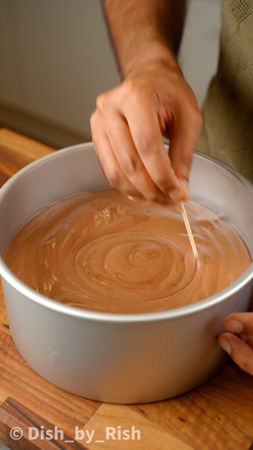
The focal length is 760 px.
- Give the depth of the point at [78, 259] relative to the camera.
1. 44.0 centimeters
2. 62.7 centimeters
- 2
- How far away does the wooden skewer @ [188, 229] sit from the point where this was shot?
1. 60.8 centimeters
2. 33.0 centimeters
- 1
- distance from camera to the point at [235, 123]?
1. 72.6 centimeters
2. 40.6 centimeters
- 1
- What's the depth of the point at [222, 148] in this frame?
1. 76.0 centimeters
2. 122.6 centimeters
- 1
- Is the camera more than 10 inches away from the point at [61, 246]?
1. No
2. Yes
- 2
